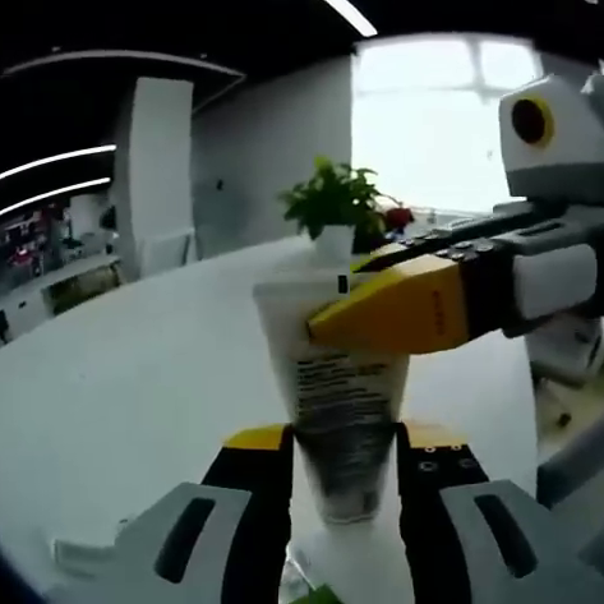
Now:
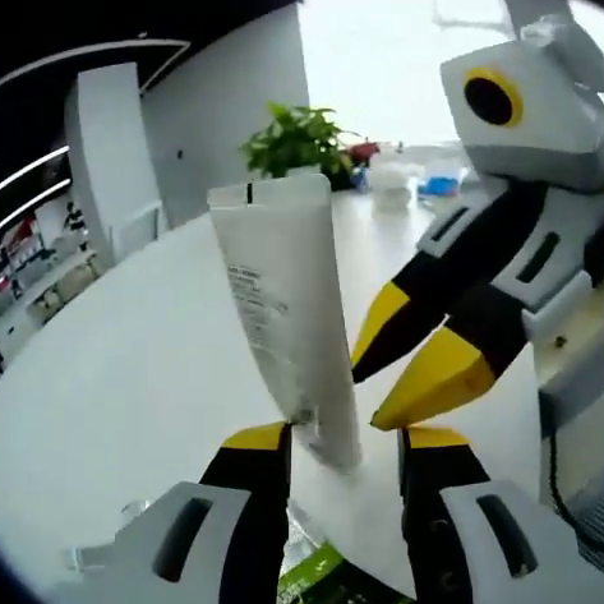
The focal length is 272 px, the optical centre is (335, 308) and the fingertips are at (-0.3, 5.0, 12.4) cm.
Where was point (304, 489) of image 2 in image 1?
[309, 535]
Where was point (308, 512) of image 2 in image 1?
[309, 558]
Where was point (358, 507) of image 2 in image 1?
[362, 554]
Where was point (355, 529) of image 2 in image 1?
[357, 573]
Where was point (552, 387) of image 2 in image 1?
[551, 463]
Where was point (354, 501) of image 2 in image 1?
[358, 548]
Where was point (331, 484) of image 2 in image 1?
[335, 534]
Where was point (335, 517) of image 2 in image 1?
[336, 563]
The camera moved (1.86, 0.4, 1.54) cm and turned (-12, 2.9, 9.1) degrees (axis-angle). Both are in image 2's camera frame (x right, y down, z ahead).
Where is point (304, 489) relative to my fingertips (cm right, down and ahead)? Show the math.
Match in image 1: (309, 535)
Lens distortion: too large to triangulate
Depth by eye ~ 16.1 cm
Right of the camera ~ -2.2 cm
Down from the camera ~ 12.9 cm
From the fingertips = (right, down, depth) - fingertips = (-2.2, 12.9, 16.1) - (-0.3, 5.0, 12.4) = (-1.9, 7.9, 3.7) cm
Between the fingers? no
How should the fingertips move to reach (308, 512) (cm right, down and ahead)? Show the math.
Match in image 1: (309, 558)
Lens distortion: too large to triangulate
Depth by eye ~ 14.5 cm
Right of the camera ~ -1.9 cm
Down from the camera ~ 13.8 cm
From the fingertips = (right, down, depth) - fingertips = (-1.9, 13.8, 14.5) - (-0.3, 5.0, 12.4) = (-1.6, 8.8, 2.1) cm
Between the fingers? no
